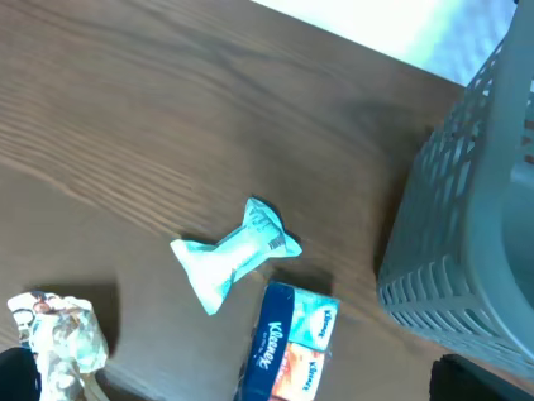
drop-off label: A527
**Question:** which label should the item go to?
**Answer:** A527

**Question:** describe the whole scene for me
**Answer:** A wrist or gripper camera looks at a brown wood-grain surface with a twisted teal wrapper near the middle and a blue Kleenex pack just below it. A crumpled, mostly whitish patterned item sits at the lower left, and a perforated grey-blue basket fills the right side. Dark gripper tips show in the bottom corners, and there's a bright patch at the top right.

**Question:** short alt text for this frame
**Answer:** Small packets and a plastic basket on a brown wood surface.

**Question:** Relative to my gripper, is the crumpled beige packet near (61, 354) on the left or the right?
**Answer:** left

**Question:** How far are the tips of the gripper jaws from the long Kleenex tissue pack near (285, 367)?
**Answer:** Estimated at 310 mm.

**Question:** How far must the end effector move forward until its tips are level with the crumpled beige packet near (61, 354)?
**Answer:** Looks like 223 mm.

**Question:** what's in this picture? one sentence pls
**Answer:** A wooden surface with a teal twisted wrapper, a Kleenex pack, a crumpled patterned item and a grey-blue plastic basket, with dark gripper tips at the bottom edge.

